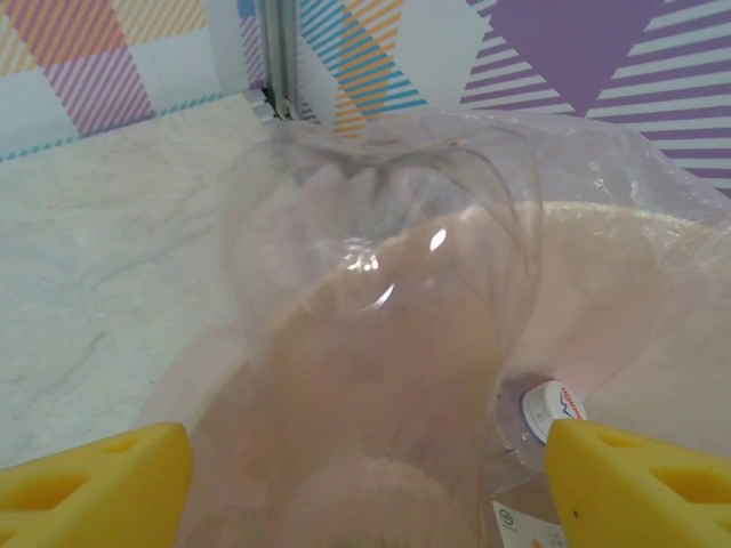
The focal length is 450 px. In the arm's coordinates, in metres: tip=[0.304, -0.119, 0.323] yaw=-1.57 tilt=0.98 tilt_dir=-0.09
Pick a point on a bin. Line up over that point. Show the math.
Bin: pixel (639, 284)
Going straight down, the gripper lands at: (317, 508)
Gap right in the image ≈ 0.111 m
Gap up in the image ≈ 0.066 m
Image right, in the arm's axes = (cos(yaw), sin(yaw)) = (cos(-1.57), sin(-1.57)) = (0.001, -1.000)
Image up, in the arm's axes = (-sin(yaw), cos(yaw)) = (1.000, 0.001)
Move = gap right × image right + gap up × image up = 0.111 × (0.001, -1.000) + 0.066 × (1.000, 0.001) = (0.066, -0.111) m
New position = tip + move = (0.304, -0.119) + (0.066, -0.111) = (0.370, -0.230) m
Length of the move = √(0.066² + (-0.111)²) = 0.129 m
Already lined up (within 0.02 m)? 0.129 ≥ 0.02, so no
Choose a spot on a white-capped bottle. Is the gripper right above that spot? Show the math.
White-capped bottle: pixel (551, 409)
Going straight down, the gripper lands at: (317, 508)
Gap right in the image ≈ 0.118 m
Gap up in the image ≈ 0.040 m
Image right, in the arm's axes = (cos(yaw), sin(yaw)) = (cos(-1.57), sin(-1.57)) = (0.001, -1.000)
Image up, in the arm's axes = (-sin(yaw), cos(yaw)) = (1.000, 0.001)
Move = gap right × image right + gap up × image up = 0.118 × (0.001, -1.000) + 0.040 × (1.000, 0.001) = (0.040, -0.118) m
New position = tip + move = (0.304, -0.119) + (0.040, -0.118) = (0.344, -0.237) m
Length of the move = √(0.040² + (-0.118)²) = 0.125 m
Lined up (within 0.02 m)? 0.125 ≥ 0.02, so no
